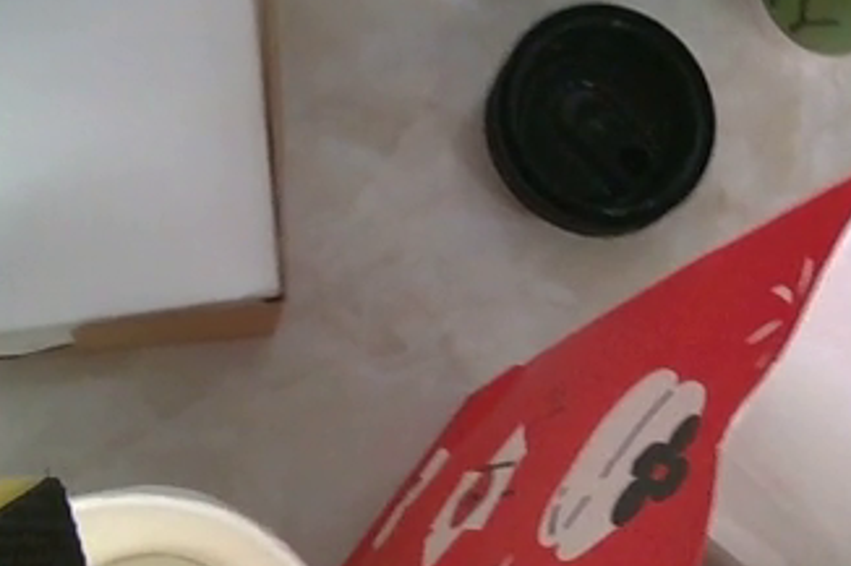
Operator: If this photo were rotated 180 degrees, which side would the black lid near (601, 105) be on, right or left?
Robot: left
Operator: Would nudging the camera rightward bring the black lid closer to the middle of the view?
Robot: yes
